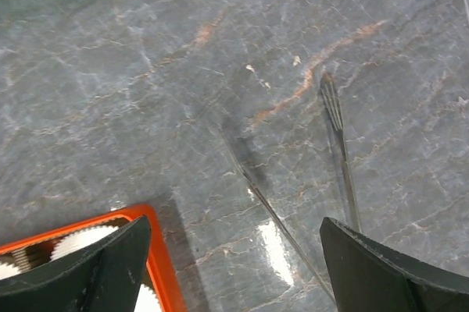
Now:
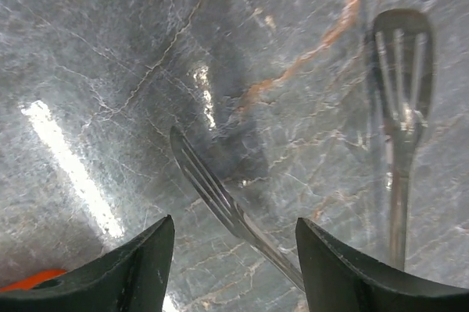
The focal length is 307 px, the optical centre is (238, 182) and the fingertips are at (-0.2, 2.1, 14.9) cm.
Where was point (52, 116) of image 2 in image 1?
[165, 120]
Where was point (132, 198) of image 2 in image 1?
[192, 167]
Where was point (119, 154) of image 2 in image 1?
[190, 141]
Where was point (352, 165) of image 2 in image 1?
[320, 163]
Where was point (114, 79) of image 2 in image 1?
[194, 105]
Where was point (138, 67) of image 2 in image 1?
[206, 101]
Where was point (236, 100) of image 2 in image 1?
[250, 119]
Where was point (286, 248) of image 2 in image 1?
[281, 216]
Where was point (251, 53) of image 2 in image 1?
[258, 98]
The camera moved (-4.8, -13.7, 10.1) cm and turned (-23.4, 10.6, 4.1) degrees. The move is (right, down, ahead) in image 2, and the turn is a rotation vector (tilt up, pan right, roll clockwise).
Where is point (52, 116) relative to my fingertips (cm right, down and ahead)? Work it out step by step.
Match in image 1: (165, 120)
Lens distortion: small
Corrected for the turn = (165, 120) rotated by (23.4, -10.6, -4.1) degrees = (68, -33)
Disparity in y = -33 - 116 = -149 px
Pixels from centre = -33 - 182 = -215 px
Depth = (focal length × move down - pixels from centre × move ahead) / disparity = (307 × (-13.7) - (-215) × 10.1) / (-149) = (-4205.9 - (-2171.5)) / (-149) = -2034.4 / (-149) = 13.7 cm
Right of the camera = (x - centre x) × depth / focal length = (52 - 238) × 13.7 / 307 = -8.3 cm
Down from the camera = (y - centre y) × depth / focal length = (116 - 182) × 13.7 / 307 = -2.9 cm
Offset = (right, down, depth) - fingertips = (-8.3, -2.9, 13.7) - (-0.2, 2.1, 14.9) = (-8.1, -5.0, -1.2) cm
Between the fingers? no
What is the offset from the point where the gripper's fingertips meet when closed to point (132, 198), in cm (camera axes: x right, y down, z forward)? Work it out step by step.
Match in image 1: (192, 167)
Lens distortion: small
Corrected for the turn = (192, 167) rotated by (23.4, -10.6, -4.1) degrees = (116, 33)
Disparity in y = 33 - 198 = -165 px
Pixels from centre = 33 - 182 = -149 px
Depth = (focal length × move down - pixels from centre × move ahead) / disparity = (307 × (-13.7) - (-149) × 10.1) / (-165) = (-4205.9 - (-1504.9)) / (-165) = -2701 / (-165) = 16.4 cm
Right of the camera = (x - centre x) × depth / focal length = (132 - 238) × 16.4 / 307 = -5.7 cm
Down from the camera = (y - centre y) × depth / focal length = (198 - 182) × 16.4 / 307 = 0.9 cm
Offset = (right, down, depth) - fingertips = (-5.7, 0.9, 16.4) - (-0.2, 2.1, 14.9) = (-5.5, -1.2, 1.5) cm
Between the fingers? no
